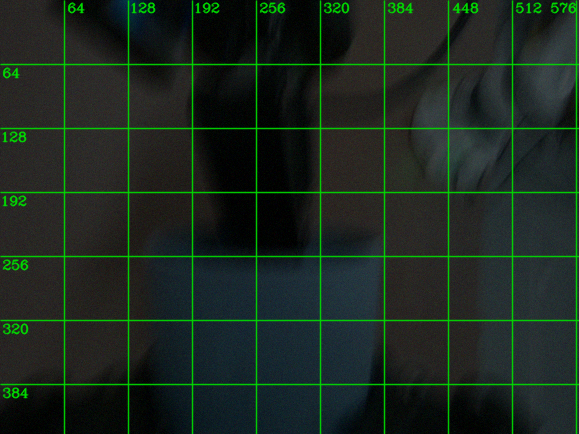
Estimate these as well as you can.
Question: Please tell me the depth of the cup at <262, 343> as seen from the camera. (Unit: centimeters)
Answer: 8.6 cm

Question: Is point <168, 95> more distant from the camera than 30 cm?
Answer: yes

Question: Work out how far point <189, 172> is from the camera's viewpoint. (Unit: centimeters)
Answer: 48.3 cm

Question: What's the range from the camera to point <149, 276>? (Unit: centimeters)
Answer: 10.1 cm

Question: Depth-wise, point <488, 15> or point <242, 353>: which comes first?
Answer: point <242, 353>

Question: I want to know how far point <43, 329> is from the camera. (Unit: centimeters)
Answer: 37.1 cm

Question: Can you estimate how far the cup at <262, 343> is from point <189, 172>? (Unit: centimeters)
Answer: 43.0 cm

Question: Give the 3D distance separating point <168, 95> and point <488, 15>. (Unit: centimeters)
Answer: 97.7 cm

